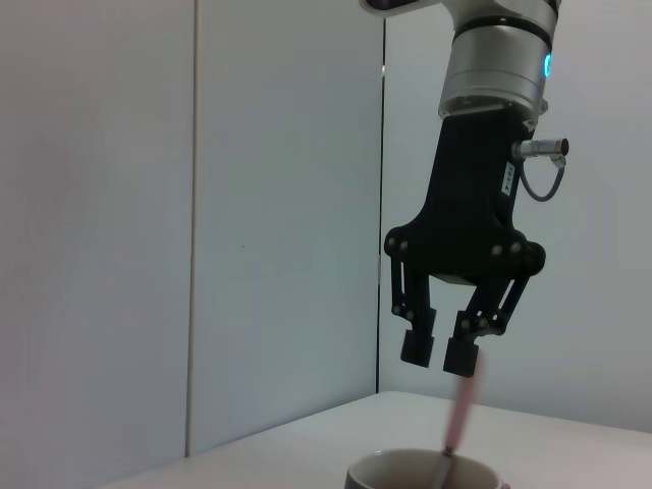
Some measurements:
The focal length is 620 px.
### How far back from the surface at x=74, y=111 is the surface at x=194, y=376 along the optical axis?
116 mm.

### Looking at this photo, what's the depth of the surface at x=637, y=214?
752 mm.

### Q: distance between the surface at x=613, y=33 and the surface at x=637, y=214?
225 mm.

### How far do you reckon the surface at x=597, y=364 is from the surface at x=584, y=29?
419 mm.

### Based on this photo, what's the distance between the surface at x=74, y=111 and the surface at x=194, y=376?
270 mm.

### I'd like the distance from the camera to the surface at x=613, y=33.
767 mm.

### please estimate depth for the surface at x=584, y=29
786 mm.

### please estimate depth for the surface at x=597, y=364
774 mm.

